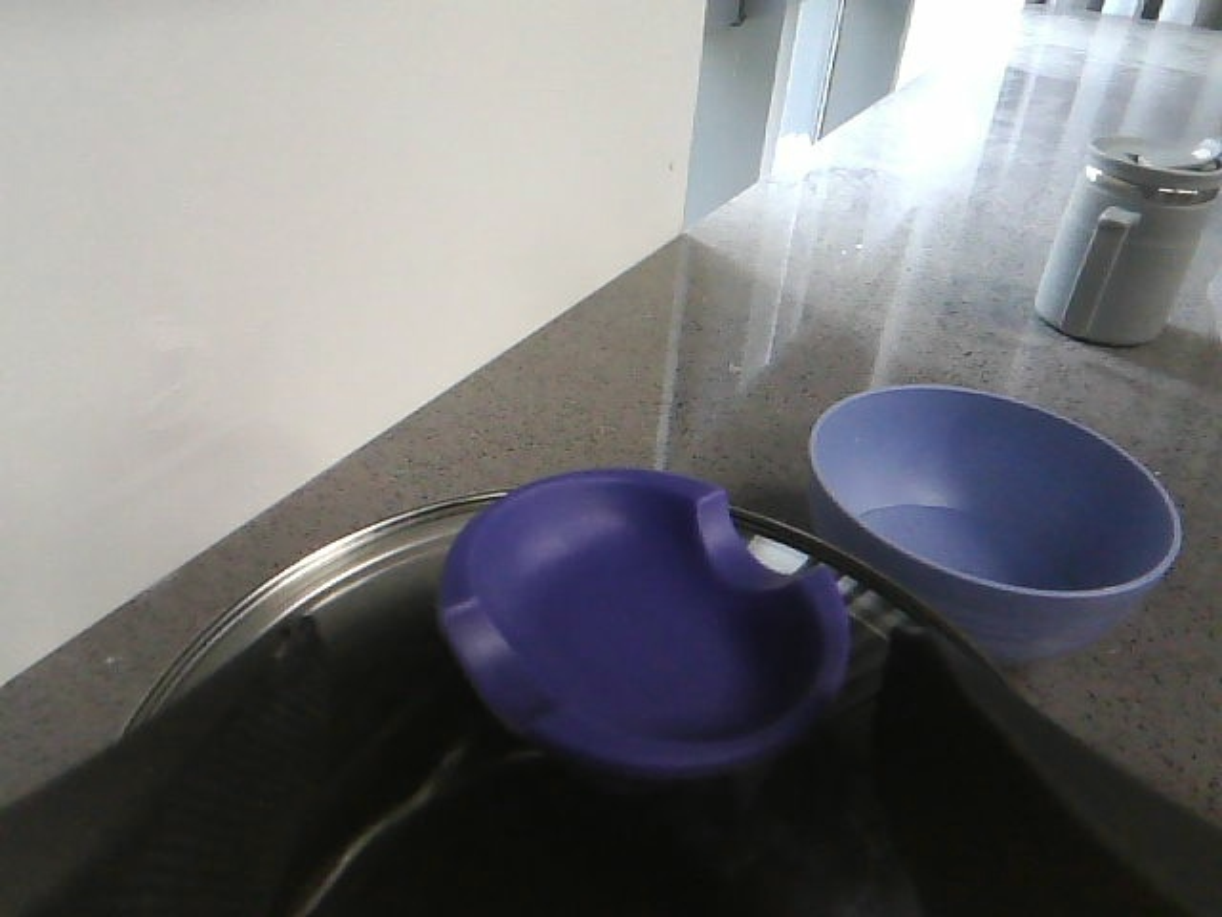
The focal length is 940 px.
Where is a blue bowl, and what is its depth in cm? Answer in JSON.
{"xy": [986, 501], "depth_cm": 46.6}
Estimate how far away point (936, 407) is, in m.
0.463
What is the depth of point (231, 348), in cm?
39.1
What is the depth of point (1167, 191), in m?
0.608
